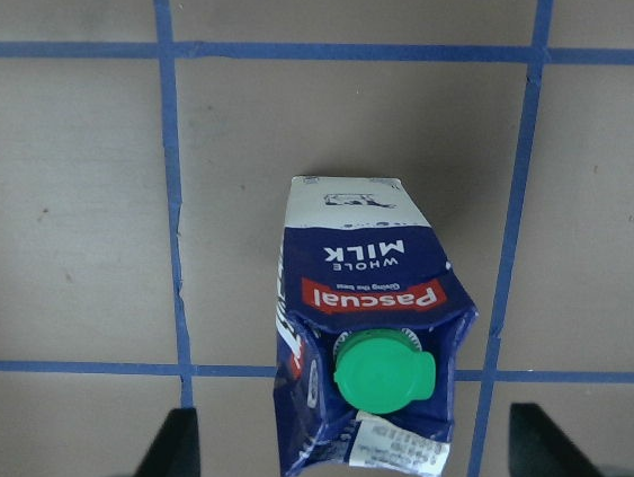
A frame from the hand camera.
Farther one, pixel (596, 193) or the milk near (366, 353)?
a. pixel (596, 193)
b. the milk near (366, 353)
a

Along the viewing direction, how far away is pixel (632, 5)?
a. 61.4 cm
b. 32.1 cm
b

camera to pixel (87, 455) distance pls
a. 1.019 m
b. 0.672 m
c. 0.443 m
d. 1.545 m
c

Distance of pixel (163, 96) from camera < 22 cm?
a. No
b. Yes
a

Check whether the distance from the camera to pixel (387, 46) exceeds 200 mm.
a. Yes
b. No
a

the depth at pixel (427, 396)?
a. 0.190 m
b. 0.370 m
a

